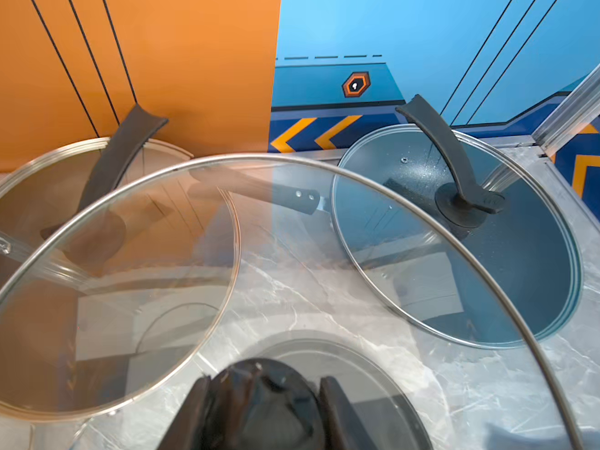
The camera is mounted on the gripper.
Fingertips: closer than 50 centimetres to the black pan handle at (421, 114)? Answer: Yep.
